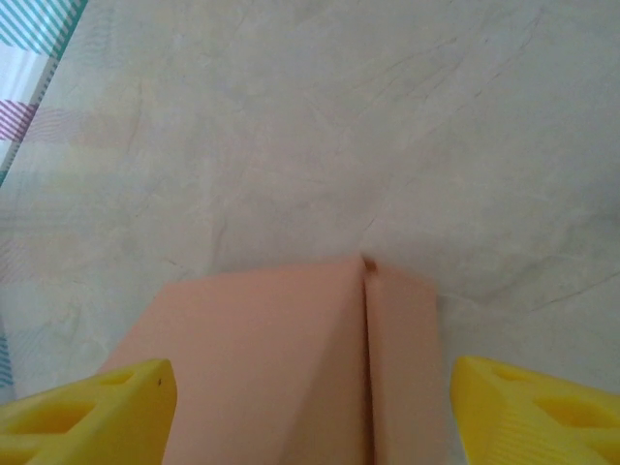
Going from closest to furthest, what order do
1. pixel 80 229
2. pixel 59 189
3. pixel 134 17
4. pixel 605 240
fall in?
pixel 605 240 → pixel 134 17 → pixel 80 229 → pixel 59 189

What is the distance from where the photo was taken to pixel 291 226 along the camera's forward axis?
7.92 inches

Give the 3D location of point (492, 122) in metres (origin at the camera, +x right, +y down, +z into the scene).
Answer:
(0.068, -0.040, 0.137)

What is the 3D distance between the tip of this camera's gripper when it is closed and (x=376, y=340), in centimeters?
3.8

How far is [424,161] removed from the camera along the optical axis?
0.154 m

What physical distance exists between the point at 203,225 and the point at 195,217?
11 mm

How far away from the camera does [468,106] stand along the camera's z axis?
14.2 centimetres

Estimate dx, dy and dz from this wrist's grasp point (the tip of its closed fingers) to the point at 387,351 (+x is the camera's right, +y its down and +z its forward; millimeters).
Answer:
(25, 3, 31)

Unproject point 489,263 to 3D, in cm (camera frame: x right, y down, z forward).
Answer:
(6.8, 1.1, 14.0)

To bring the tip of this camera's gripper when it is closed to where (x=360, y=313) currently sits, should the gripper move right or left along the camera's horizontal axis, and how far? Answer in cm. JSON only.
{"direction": "right", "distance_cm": 1.8}

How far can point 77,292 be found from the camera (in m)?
0.396

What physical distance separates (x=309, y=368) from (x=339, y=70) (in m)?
0.133

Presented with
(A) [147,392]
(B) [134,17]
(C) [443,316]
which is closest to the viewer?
(A) [147,392]

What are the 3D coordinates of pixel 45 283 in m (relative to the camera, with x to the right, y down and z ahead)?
(-0.318, 0.061, 0.461)

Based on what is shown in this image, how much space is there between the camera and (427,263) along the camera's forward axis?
0.156 m

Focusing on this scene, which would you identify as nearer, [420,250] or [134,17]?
[420,250]

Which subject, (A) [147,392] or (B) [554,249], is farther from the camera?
(B) [554,249]

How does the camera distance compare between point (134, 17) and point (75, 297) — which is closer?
point (134, 17)

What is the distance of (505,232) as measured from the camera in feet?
0.448

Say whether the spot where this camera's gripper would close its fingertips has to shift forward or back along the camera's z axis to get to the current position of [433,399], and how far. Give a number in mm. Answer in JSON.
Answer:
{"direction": "forward", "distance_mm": 48}

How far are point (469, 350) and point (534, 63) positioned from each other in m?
0.106

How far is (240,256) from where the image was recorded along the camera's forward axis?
0.749 ft

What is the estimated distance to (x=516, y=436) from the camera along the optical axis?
6.5cm

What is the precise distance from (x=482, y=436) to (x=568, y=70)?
0.115 metres

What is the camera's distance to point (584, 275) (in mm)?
122

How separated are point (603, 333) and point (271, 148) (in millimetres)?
162

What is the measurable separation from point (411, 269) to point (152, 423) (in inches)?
4.46
